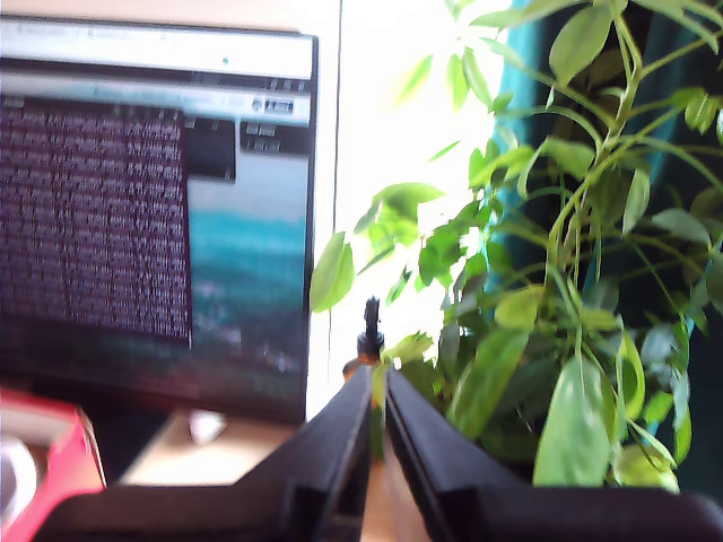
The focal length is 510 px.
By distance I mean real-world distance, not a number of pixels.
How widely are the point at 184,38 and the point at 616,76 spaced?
1.055 feet

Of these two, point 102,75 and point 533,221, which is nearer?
point 102,75

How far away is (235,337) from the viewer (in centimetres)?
44.0

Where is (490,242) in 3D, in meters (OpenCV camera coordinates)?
(0.126, -0.030, 0.530)

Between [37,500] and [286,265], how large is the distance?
10.47 inches

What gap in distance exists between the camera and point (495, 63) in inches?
17.47

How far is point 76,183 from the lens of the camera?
16.33 inches

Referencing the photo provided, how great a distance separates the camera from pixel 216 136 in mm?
383

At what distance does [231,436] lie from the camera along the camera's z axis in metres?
0.604

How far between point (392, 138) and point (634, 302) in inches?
10.50

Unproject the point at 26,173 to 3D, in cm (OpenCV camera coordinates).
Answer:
(-27.7, -7.9, 41.9)

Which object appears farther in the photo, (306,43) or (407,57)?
(407,57)

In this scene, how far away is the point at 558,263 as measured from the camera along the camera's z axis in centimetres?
40.9

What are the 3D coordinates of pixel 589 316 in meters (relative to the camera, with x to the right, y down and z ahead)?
(0.158, 0.033, 0.368)

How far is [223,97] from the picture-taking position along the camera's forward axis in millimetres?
374

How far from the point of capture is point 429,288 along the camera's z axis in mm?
570

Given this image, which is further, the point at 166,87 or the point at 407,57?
the point at 407,57

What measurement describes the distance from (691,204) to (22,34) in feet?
1.753

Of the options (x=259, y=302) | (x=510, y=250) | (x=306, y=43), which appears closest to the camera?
(x=306, y=43)

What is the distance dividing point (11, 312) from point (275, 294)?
0.822 feet

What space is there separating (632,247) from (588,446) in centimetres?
18.6

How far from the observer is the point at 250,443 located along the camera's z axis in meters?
0.596

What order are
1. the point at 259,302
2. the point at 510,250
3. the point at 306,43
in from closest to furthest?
the point at 306,43 < the point at 259,302 < the point at 510,250
